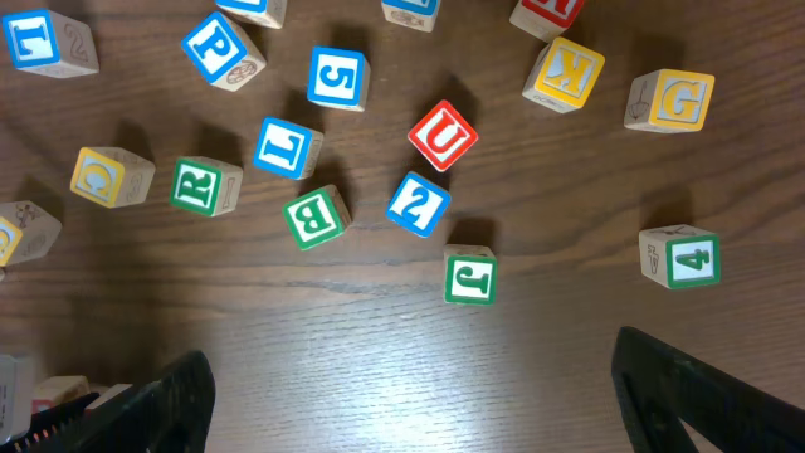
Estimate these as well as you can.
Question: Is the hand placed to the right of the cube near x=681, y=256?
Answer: no

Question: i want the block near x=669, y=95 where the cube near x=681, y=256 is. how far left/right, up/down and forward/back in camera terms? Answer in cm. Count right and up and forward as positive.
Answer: +1.6, -9.0, +1.4

